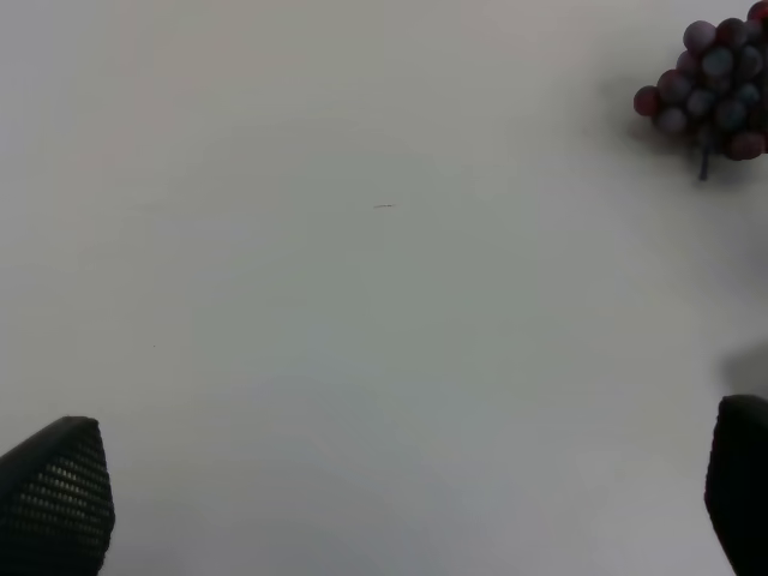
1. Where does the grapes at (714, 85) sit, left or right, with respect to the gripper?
Right.
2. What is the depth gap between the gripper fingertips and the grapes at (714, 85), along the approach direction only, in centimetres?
~35.4 centimetres.
